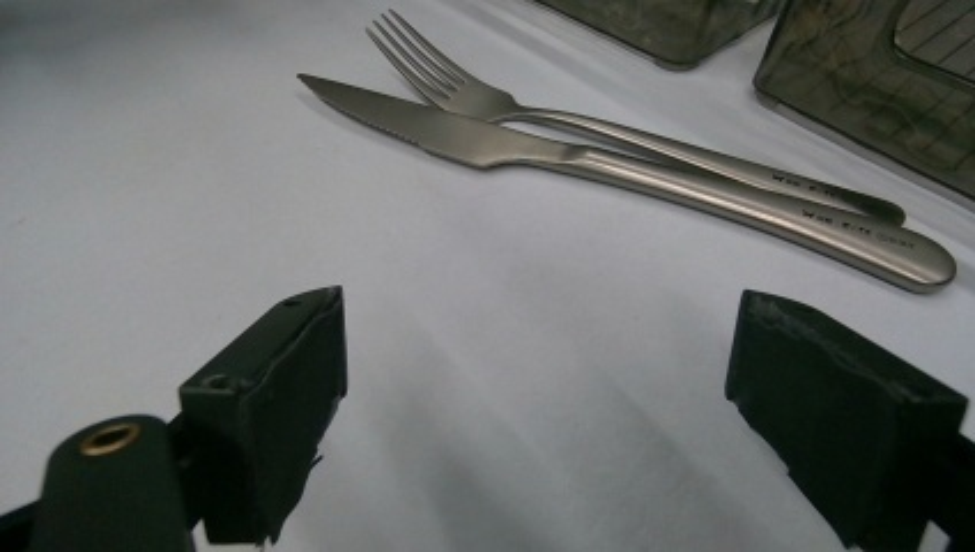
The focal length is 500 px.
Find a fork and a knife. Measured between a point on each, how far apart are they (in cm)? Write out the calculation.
Fork: pixel (451, 88), depth ≈ 20.2 cm
Knife: pixel (884, 249), depth ≈ 13.7 cm
Gap across the image ≈ 14.1 cm
Depth gap = 20.2 − 13.7 = 6.5 cm
Straight-line distance = √(gap across the image² + depth gap²) = √(14.1² + 6.5²) = 15.5 cm
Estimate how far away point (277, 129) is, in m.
0.198
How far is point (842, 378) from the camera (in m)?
0.063
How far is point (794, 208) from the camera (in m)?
0.148
